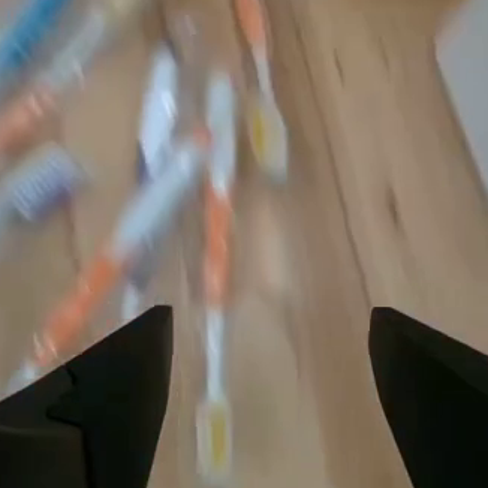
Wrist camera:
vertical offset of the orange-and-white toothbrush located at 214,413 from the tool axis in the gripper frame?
down: 7.8 centimeters
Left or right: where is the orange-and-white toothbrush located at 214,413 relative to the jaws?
left
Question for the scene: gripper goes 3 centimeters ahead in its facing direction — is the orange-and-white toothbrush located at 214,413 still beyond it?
yes
